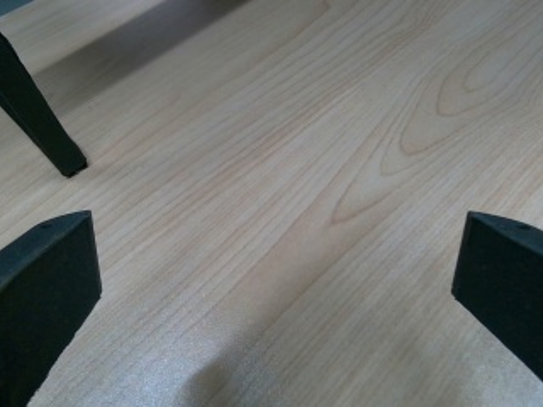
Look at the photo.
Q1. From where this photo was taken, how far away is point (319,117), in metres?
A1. 0.194 meters.

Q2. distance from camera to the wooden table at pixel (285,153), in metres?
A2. 0.180 meters.

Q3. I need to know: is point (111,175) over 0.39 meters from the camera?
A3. Nope.

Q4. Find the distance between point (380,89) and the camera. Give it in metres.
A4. 0.204 meters.

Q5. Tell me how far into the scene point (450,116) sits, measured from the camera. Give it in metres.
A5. 0.182 meters.

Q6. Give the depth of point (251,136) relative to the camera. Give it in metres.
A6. 0.192 meters.

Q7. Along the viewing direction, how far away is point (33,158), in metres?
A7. 0.208 meters.

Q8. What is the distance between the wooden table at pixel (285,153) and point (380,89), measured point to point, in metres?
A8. 0.069 meters.

